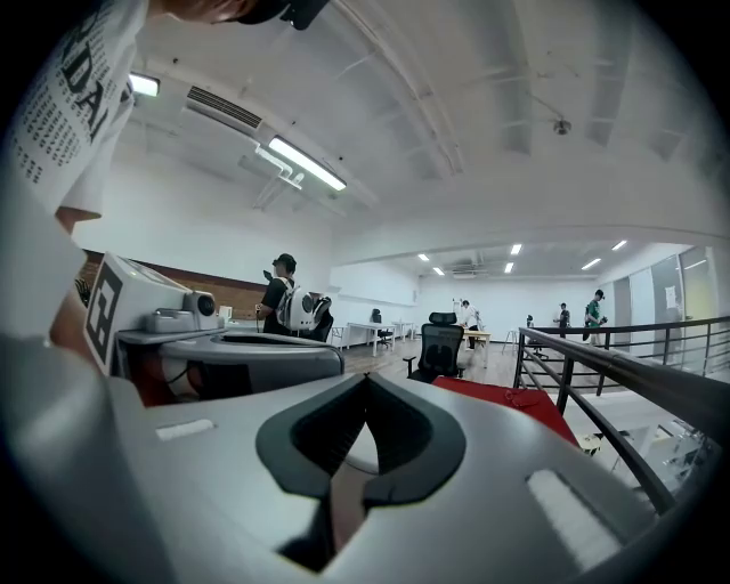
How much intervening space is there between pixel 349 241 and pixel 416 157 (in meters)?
2.022

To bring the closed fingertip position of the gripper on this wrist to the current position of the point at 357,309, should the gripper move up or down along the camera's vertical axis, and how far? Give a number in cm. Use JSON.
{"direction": "down", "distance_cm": 48.9}

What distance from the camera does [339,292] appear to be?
159.09 inches

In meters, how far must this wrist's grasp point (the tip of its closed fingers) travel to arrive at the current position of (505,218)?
2.677

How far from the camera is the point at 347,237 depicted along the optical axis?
358.0 centimetres

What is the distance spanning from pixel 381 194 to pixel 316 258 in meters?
1.851

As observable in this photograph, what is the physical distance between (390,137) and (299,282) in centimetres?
290.3

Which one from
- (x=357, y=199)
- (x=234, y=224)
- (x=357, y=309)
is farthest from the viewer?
(x=357, y=309)

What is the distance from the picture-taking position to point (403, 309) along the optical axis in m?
5.895

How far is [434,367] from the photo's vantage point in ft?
5.908

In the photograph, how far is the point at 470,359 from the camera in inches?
141.62

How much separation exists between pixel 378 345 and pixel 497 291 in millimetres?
4327

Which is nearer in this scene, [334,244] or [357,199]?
[357,199]

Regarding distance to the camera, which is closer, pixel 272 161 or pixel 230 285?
pixel 272 161

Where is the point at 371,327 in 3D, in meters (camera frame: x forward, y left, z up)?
(4.146, -0.079, -0.947)

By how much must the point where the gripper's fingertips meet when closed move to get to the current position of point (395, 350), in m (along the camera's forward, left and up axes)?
(4.344, -0.741, -1.606)

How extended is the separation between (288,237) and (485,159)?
11.997 feet

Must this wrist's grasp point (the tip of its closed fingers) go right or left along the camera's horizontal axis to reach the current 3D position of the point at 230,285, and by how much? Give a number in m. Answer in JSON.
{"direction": "left", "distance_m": 2.238}

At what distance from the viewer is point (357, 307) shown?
4.548 meters

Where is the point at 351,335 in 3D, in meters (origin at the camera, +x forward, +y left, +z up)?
(4.478, 0.434, -1.245)

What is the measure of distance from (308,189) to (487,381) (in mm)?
4487

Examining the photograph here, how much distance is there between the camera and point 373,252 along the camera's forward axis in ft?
10.215

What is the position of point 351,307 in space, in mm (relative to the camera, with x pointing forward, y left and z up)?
(4395, 420, -464)

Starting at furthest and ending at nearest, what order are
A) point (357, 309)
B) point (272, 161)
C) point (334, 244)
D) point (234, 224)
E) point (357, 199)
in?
point (357, 309) → point (334, 244) → point (357, 199) → point (234, 224) → point (272, 161)

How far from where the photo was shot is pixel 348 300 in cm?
429.7

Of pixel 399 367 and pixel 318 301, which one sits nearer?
pixel 318 301

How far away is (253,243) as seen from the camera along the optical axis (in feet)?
8.481
